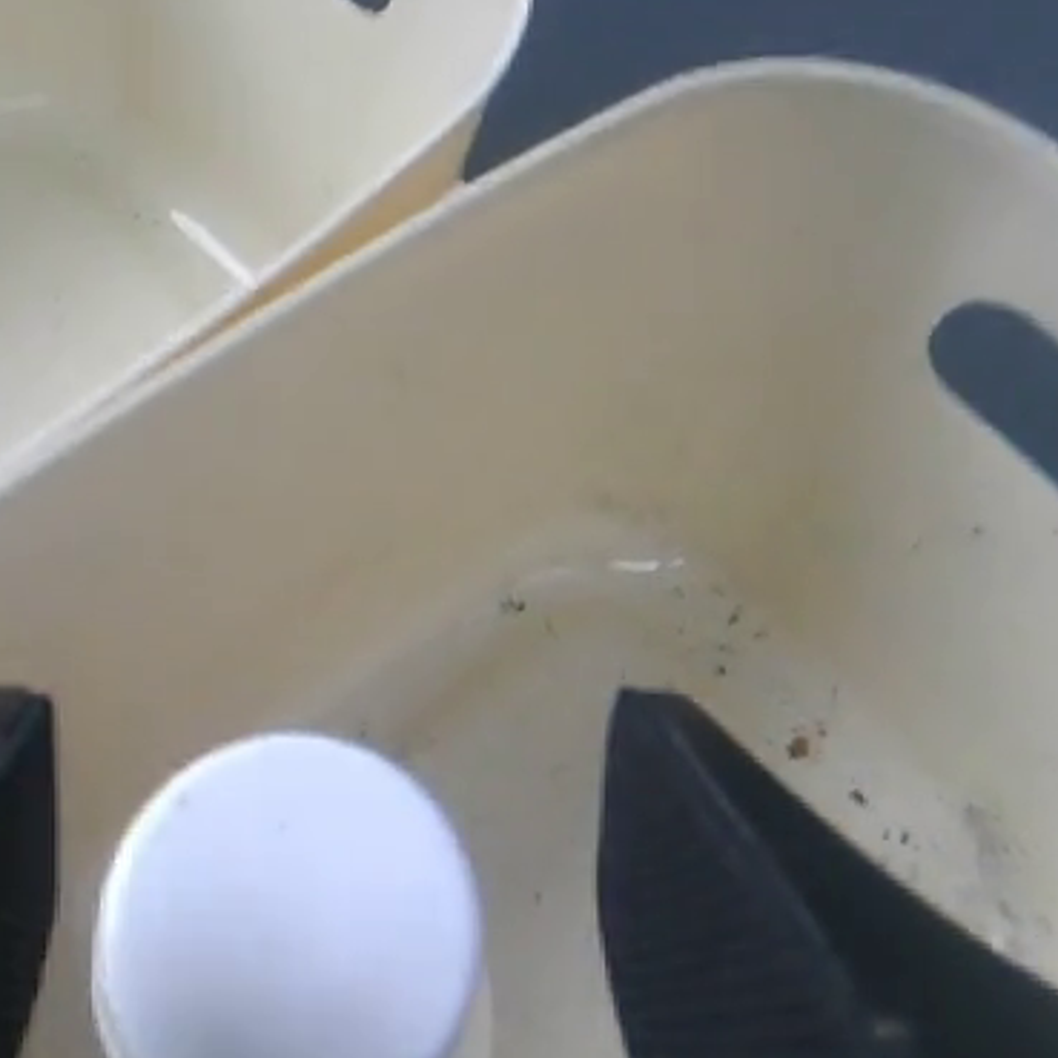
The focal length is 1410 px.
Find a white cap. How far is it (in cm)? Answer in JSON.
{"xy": [285, 933], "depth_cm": 14.4}
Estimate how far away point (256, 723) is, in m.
0.292
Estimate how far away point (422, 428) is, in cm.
24.7
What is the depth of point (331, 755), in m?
0.153
